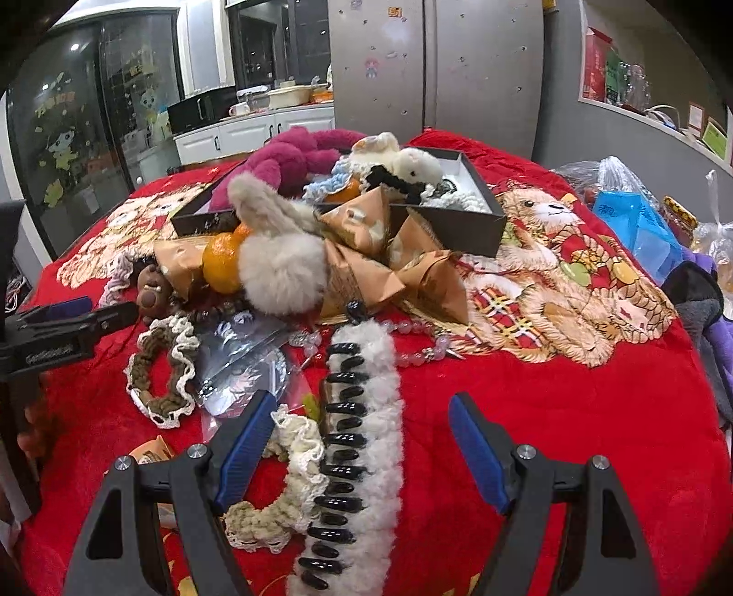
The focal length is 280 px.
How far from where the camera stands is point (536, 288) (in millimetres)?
185

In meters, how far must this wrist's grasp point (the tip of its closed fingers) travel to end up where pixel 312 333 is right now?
0.053

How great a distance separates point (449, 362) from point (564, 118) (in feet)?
3.998

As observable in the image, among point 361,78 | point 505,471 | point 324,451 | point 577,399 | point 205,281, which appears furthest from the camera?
point 361,78

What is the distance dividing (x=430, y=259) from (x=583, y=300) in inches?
5.81

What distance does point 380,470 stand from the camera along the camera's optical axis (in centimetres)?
9.1

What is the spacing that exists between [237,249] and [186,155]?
2.188 m

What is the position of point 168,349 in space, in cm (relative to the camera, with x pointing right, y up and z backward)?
(-13.1, -2.2, -15.8)

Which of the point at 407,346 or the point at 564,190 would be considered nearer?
the point at 407,346

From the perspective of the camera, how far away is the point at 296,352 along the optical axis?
0.156 m

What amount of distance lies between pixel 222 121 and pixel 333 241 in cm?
197.1

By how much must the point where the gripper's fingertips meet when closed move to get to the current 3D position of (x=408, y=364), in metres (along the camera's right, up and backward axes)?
(0.025, 0.011, -0.020)

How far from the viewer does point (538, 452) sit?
0.220ft

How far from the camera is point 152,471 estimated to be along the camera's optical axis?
5.9 cm

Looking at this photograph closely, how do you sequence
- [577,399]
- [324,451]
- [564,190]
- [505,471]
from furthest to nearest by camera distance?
[564,190], [577,399], [324,451], [505,471]

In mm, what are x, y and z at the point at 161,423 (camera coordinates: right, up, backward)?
(-108, -58, -116)

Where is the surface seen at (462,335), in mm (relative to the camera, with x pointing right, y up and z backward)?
(62, -12, -163)

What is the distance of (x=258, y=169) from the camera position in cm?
24.2

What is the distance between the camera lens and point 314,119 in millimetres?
1359

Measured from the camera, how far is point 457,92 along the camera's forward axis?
2.729 ft

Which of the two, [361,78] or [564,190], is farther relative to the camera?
[361,78]

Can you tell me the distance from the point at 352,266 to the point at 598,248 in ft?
0.824

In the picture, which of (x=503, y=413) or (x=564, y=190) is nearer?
(x=503, y=413)

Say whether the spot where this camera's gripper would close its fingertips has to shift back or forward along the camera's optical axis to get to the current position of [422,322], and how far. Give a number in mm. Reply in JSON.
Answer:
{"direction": "forward", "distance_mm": 40}

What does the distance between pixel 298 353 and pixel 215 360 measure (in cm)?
5.0

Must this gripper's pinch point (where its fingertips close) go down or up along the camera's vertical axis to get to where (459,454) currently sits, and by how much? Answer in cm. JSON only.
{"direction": "down", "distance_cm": 2.7}

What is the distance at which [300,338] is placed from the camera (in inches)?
6.37
